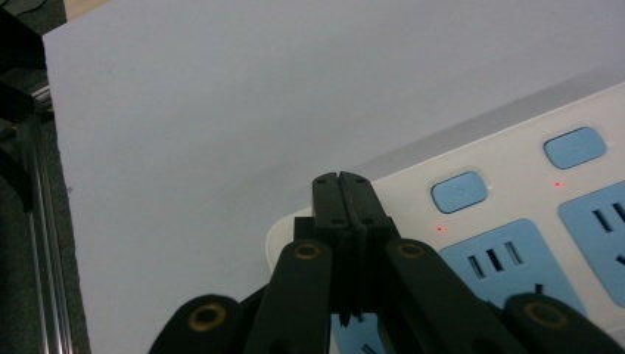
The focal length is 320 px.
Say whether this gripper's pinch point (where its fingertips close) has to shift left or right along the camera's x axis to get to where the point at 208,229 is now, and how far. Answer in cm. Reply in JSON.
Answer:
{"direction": "left", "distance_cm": 6.2}

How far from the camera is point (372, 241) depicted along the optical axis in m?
0.078

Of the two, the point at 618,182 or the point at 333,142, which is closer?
the point at 618,182

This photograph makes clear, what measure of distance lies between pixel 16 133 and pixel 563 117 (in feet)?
5.171

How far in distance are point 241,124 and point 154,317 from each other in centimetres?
10.5

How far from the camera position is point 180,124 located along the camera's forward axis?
181 millimetres

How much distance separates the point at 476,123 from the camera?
149mm

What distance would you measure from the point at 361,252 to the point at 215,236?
0.101m

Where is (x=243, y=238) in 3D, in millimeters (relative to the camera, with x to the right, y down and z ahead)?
(-33, 30, 155)

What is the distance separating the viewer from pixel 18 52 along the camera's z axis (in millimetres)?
1131

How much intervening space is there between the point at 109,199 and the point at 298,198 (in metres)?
0.108

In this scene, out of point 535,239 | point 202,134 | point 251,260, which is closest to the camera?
point 535,239

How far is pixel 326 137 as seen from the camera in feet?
0.531

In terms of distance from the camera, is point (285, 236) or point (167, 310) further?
point (167, 310)

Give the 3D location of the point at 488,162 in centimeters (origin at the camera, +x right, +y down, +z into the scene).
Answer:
(6.3, -0.5, 11.4)

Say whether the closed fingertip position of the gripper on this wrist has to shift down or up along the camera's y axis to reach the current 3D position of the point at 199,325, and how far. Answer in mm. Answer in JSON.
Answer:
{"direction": "down", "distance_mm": 18}

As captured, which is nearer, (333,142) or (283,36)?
(333,142)

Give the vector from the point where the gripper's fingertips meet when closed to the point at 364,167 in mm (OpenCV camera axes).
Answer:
(15, -12, 40)

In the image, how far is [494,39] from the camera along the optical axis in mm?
159

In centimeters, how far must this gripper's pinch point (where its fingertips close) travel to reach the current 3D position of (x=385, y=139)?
5.6

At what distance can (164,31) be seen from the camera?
0.204 m

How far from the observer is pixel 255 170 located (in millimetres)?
164

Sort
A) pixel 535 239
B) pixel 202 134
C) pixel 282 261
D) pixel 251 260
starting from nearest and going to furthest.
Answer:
pixel 282 261 → pixel 535 239 → pixel 251 260 → pixel 202 134

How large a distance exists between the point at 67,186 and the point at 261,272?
0.130 meters

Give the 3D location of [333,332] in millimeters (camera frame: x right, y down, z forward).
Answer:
(7, 49, 102)

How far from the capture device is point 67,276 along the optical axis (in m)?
0.952

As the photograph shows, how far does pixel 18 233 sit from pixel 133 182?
122.5 centimetres
